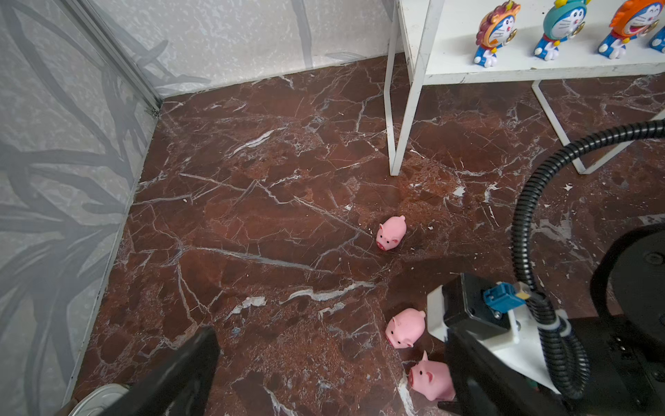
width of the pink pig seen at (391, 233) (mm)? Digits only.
39

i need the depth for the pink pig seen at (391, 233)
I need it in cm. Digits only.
31.4

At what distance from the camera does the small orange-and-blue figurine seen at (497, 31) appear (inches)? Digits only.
8.4

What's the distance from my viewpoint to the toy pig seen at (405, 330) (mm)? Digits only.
259

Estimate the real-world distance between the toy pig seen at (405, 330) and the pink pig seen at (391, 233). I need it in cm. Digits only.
11.0

